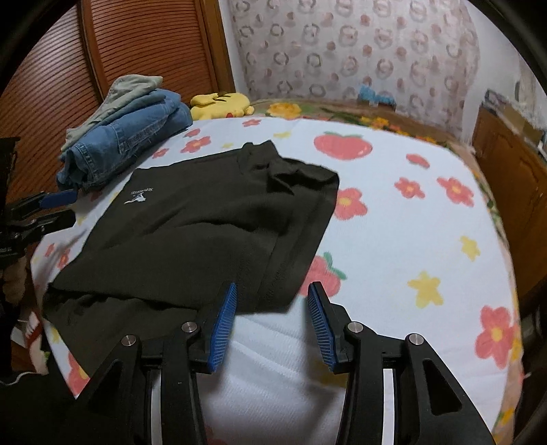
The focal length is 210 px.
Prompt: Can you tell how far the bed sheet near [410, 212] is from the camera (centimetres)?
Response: Approximately 16.9 cm

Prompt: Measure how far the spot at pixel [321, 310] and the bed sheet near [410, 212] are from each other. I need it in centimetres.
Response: Approximately 14.3 cm

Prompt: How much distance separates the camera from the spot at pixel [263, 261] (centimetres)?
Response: Approximately 14.6 cm

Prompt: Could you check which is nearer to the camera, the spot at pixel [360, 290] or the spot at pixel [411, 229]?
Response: The spot at pixel [360, 290]

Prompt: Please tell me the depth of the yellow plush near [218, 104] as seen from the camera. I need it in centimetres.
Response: Approximately 87.8 cm

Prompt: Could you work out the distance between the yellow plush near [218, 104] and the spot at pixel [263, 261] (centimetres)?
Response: Approximately 100.3 cm

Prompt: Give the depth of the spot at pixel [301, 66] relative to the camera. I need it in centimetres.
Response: Approximately 140.4 cm

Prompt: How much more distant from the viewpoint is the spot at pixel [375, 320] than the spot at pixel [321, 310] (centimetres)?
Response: Approximately 2.7 cm

